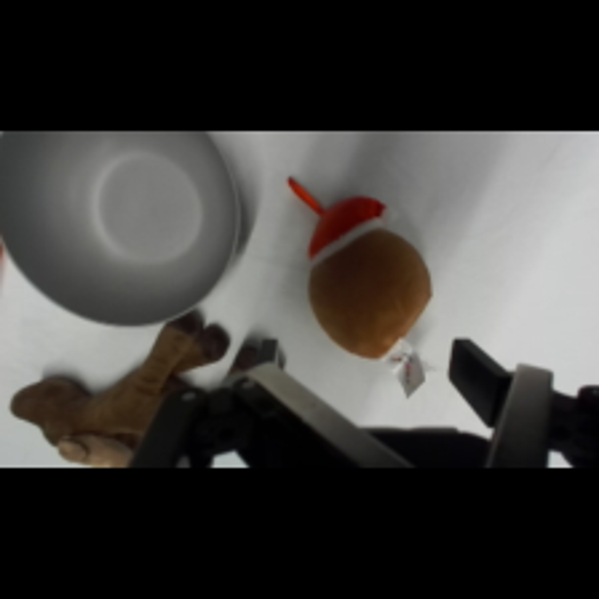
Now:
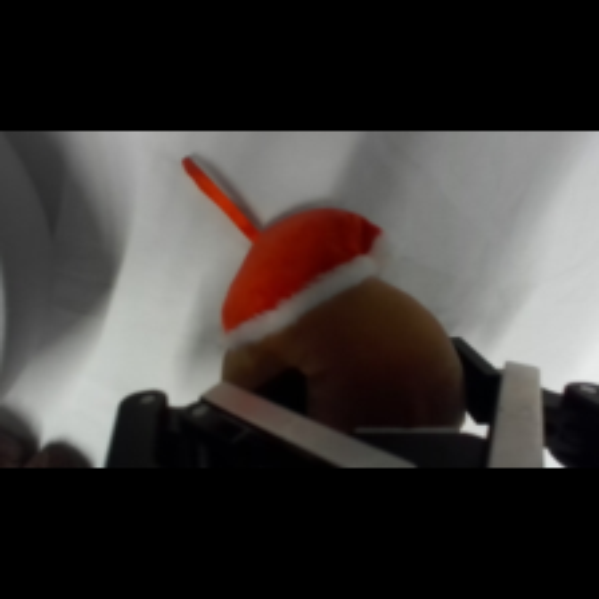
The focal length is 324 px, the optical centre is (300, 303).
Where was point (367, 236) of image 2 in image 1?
[379, 209]
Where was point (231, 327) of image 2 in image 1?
[312, 256]
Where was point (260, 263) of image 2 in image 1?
[327, 225]
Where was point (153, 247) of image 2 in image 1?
[271, 220]
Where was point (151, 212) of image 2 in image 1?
[271, 203]
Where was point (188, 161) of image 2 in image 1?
[290, 178]
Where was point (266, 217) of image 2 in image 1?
[327, 205]
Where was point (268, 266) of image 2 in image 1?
[331, 226]
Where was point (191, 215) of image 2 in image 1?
[290, 204]
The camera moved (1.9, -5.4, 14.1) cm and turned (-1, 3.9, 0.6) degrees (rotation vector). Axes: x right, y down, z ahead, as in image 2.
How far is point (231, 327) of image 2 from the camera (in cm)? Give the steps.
In image 1: (312, 256)
Lens distortion: small
With the camera's turn undone = (312, 256) rotated by (1, -3.9, -0.6) degrees = (289, 250)
Parallax in y = 250 − 327 = -77 px
Pixels from centre = 250 − 303 = -53 px
Depth = (focal length × move down − pixels from centre × move ahead) ÷ parallax = (324 × (-5.4) − (-53) × 14.1) ÷ (-77) = (-1749.6 − (-747.3)) ÷ (-77) = -1002.3 ÷ (-77) = 13.0 cm
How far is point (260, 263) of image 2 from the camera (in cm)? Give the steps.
In image 1: (327, 225)
Lens distortion: small
With the camera's turn undone = (327, 225) rotated by (1, -3.9, -0.6) degrees = (304, 219)
Parallax in x = 304 − 260 = 44 px
Pixels from centre = 304 − 300 = 4 px
Depth = (focal length × move right − pixels from centre × move ahead) ÷ parallax = (324 × 1.9 − 4 × 14.1) ÷ 44 = (615.6 − 56.4) ÷ 44 = 559.2 ÷ 44 = 12.7 cm
